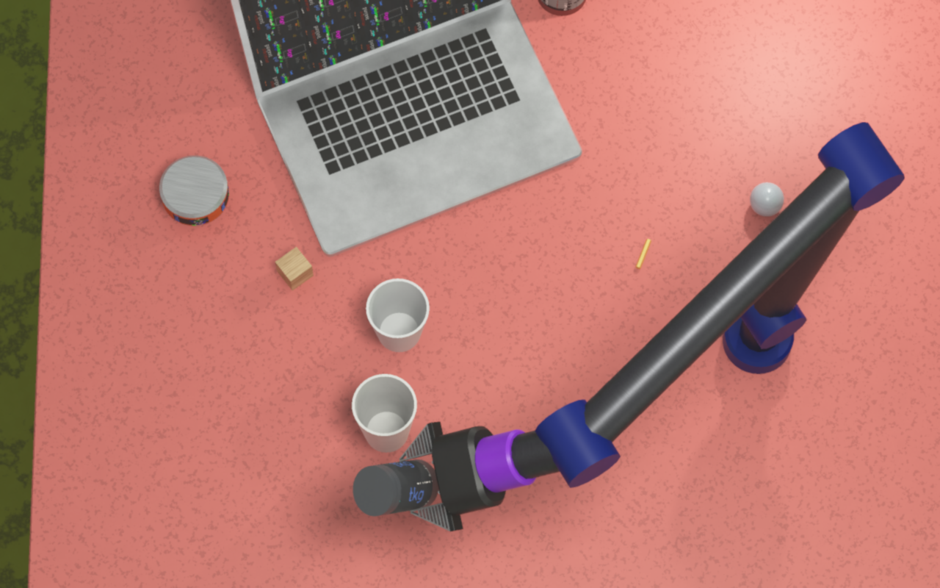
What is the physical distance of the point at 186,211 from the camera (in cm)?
317.6

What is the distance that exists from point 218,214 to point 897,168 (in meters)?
0.914

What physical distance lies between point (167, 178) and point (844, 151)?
91.4 centimetres

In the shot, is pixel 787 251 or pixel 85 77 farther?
pixel 85 77

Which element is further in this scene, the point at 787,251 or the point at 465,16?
the point at 465,16

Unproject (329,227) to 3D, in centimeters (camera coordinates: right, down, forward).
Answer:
(-17.6, -8.3, 319.4)

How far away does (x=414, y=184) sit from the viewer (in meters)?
3.215

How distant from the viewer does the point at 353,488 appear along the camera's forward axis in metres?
2.825

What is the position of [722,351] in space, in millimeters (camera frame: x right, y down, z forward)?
(312, 71, 3152)

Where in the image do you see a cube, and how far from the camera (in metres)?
[294,268], 3.152 metres

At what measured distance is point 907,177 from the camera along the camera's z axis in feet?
10.613

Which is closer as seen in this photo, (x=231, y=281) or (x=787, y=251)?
(x=787, y=251)

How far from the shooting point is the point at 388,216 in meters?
3.200

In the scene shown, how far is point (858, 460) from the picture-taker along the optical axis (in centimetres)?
310.5

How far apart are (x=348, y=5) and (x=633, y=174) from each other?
1.371ft

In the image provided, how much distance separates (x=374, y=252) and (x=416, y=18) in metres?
0.309

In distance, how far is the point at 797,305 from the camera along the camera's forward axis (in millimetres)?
3030

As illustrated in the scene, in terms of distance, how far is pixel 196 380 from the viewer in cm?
313.6
